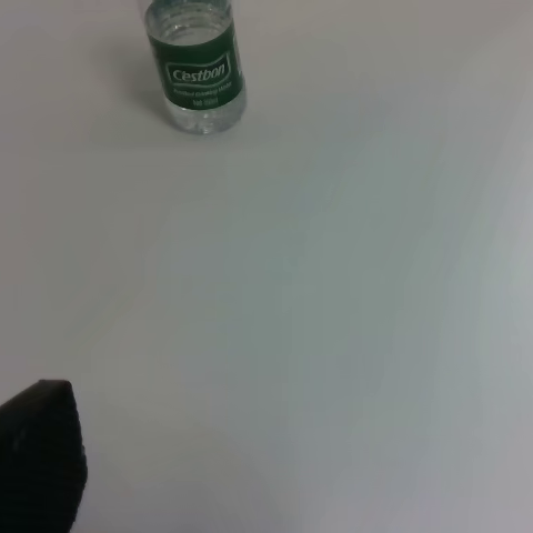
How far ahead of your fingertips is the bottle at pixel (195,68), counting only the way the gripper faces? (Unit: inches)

About 14.0 in, forward only.

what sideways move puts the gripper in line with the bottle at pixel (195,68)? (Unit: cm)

9.0 cm to the left, more or less.

